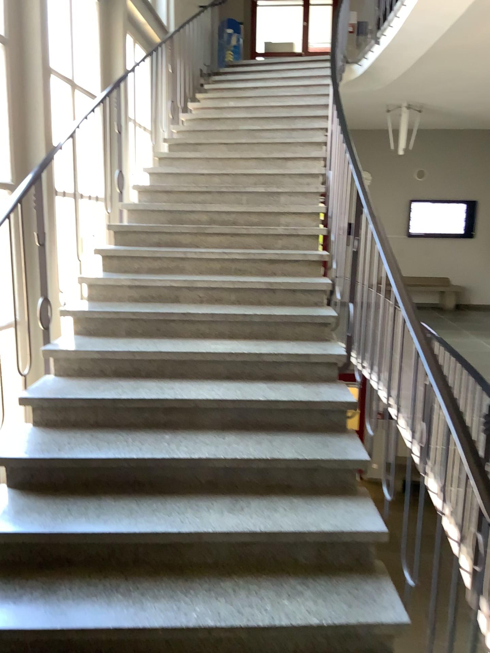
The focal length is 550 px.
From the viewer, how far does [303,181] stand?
4.63 m

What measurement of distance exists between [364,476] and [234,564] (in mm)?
660

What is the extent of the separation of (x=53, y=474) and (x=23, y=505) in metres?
0.17

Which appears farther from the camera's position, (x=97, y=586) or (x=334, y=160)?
(x=334, y=160)

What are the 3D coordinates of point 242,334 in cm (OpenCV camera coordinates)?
(-1, 9, 315)

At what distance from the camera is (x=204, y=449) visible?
7.80ft

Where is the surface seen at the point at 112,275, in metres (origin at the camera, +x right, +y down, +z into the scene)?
(-0.88, -0.29, 3.63)

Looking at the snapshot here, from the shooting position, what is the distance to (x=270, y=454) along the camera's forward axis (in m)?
2.33

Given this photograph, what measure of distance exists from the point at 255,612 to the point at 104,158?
3.11 meters

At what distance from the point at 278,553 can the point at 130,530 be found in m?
0.57

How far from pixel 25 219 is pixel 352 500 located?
2.55 meters

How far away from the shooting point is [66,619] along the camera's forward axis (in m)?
1.80

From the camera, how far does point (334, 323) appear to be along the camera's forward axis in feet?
10.6

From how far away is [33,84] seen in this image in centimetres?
337

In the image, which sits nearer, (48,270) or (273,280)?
(48,270)

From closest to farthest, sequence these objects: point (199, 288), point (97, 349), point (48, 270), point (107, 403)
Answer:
1. point (107, 403)
2. point (97, 349)
3. point (48, 270)
4. point (199, 288)

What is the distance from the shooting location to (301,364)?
2.94 metres

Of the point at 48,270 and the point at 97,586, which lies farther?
the point at 48,270

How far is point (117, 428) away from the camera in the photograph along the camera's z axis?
255 cm

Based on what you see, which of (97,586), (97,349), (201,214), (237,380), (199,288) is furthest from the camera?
(201,214)

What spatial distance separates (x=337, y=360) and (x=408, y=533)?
123cm

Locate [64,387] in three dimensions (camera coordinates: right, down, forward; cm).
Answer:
(-89, 34, 269)

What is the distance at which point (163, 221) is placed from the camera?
4238 mm
